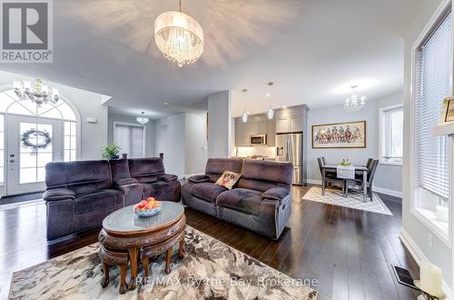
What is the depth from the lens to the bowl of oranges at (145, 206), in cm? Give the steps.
Edge pixels: (134, 212), (160, 202)
Real size parallel to the image plane ≈ 31.2 cm
Size in pixels = sqrt((160 - 134)^2 + (212 - 202)^2) = 28 px
Focal length ≈ 160 px
Depth = focal length * real size / size in pixels = 160 * 31.2 / 28 = 178.3 cm
